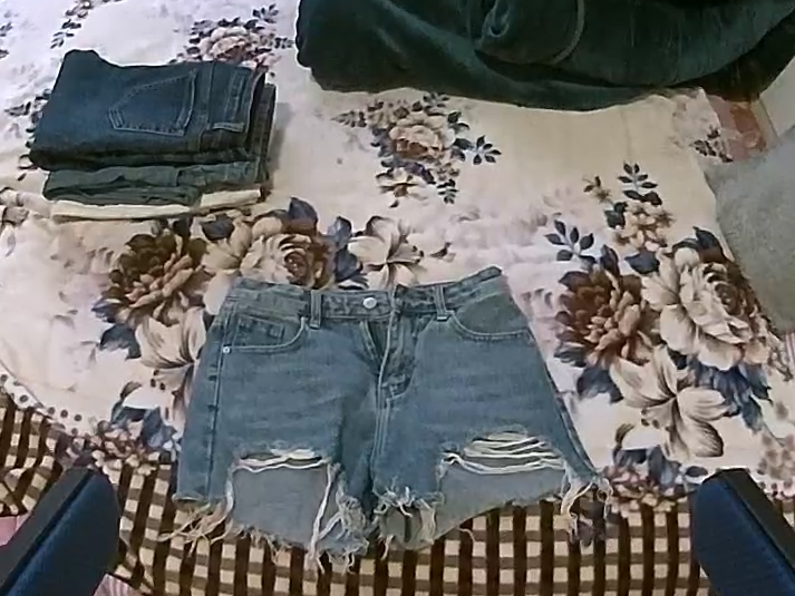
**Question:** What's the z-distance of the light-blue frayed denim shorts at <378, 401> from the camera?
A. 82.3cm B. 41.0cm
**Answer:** A. 82.3cm

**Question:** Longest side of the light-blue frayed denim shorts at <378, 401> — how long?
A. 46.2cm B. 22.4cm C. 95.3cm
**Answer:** A. 46.2cm

